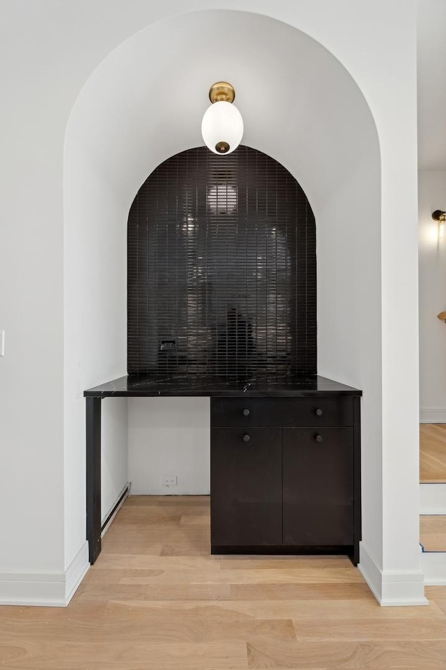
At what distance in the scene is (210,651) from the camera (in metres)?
1.47

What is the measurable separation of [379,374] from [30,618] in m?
1.80

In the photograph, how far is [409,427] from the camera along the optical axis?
1.77m

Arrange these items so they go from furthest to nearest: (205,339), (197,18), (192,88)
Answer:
(205,339) → (192,88) → (197,18)

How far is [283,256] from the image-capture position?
110 inches

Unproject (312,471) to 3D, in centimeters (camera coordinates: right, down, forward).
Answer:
(46, 70, 205)

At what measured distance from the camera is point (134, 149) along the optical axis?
242cm

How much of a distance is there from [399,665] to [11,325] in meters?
2.01

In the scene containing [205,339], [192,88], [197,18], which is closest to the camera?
[197,18]

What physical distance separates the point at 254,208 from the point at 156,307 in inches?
38.8

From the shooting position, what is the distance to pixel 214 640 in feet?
5.01

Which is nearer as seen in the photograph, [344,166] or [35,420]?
[35,420]

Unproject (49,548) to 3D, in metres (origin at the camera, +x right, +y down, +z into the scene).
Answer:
(-0.77, 0.94, 1.76)

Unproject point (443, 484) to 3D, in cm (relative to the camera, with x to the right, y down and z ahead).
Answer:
(120, 81, 217)

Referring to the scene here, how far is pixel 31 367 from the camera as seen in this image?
5.83 feet

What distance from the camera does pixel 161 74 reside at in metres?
1.95

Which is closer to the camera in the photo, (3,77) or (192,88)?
(3,77)

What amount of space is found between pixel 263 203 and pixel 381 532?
2.12 meters

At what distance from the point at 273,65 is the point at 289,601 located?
8.10 ft

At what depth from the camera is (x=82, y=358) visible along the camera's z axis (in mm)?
1986

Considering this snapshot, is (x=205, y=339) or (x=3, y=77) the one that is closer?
(x=3, y=77)

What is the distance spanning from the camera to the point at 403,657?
4.73 feet

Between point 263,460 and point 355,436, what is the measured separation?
486 mm
